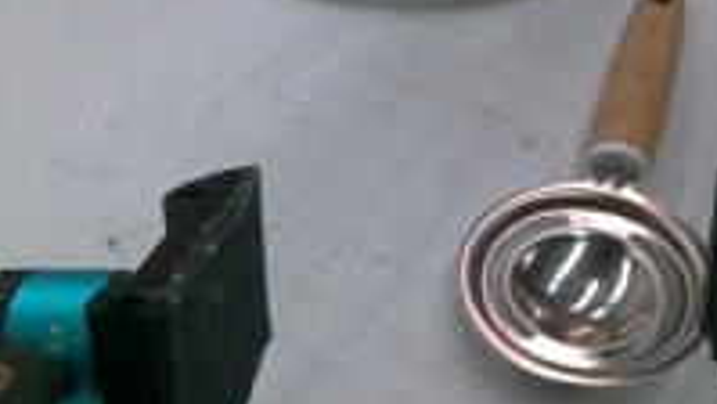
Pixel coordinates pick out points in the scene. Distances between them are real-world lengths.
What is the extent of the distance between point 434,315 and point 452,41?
0.442 ft

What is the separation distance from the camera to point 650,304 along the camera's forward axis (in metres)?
0.214

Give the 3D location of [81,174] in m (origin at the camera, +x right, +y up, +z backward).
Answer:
(-0.098, 0.010, -0.286)

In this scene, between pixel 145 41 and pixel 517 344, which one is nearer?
pixel 517 344

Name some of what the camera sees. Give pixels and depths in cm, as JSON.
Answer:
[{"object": "steel ladle-like spoon", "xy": [581, 286], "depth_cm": 22.1}]

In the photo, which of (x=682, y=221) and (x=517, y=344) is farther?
(x=682, y=221)

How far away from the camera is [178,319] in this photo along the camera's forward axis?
74 millimetres

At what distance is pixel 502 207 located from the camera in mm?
241

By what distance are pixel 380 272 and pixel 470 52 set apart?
0.115m

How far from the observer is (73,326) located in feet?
0.260

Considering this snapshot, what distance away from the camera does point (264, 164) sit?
28.1cm

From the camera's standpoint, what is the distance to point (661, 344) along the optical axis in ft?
0.667

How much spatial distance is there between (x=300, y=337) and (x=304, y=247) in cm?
3.3

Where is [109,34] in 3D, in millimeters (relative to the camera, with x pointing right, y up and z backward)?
(-107, 72, -343)

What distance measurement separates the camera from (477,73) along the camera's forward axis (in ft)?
1.000

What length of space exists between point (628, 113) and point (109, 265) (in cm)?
17.6

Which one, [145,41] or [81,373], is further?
[145,41]

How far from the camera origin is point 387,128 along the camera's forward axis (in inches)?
11.37
